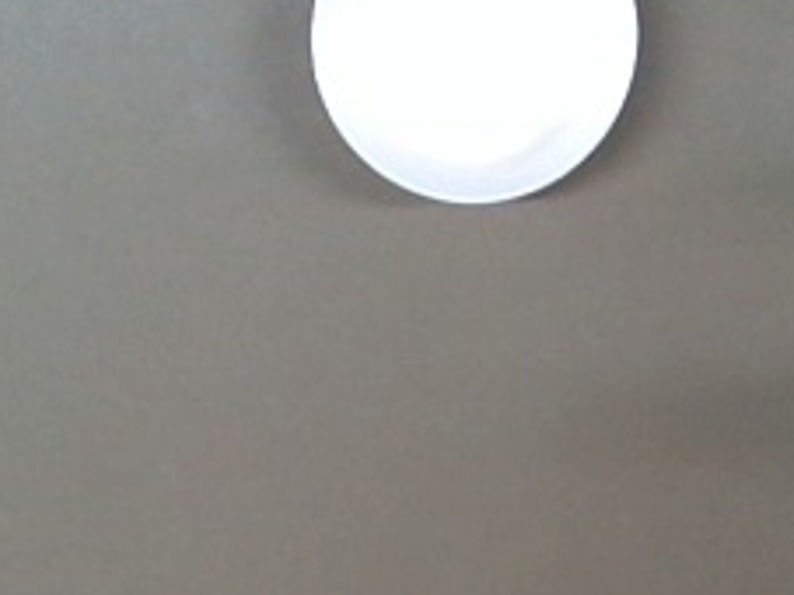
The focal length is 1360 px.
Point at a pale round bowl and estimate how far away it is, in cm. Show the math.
Position in the image: (477, 36)
Opposite edges: (309, 38), (638, 38)
Size in the image = 638 - 309 = 329 px
Real size ≈ 12.4 cm
Distance = focal length · real size / size in the image = 1360 · 12.4 / 329 = 51.3 cm
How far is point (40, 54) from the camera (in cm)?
54.5
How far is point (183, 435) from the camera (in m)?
0.58
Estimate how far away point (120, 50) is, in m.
0.54
